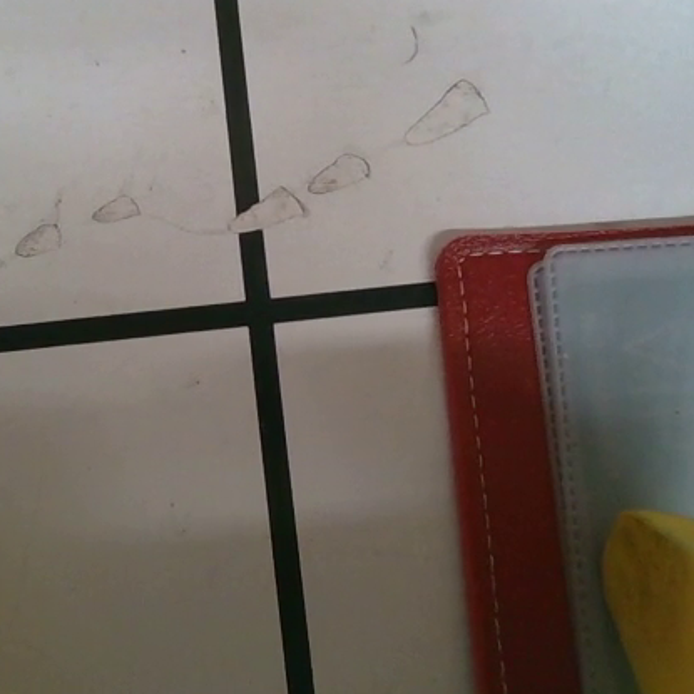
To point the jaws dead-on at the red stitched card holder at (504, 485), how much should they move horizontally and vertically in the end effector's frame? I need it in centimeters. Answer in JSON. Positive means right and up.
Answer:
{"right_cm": 3.4, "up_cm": 0.3}
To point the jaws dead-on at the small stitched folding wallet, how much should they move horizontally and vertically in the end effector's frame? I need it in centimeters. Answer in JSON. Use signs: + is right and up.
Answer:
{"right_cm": 5.5, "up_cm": 1.8}
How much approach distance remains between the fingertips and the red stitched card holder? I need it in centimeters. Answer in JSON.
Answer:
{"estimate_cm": 0.9}
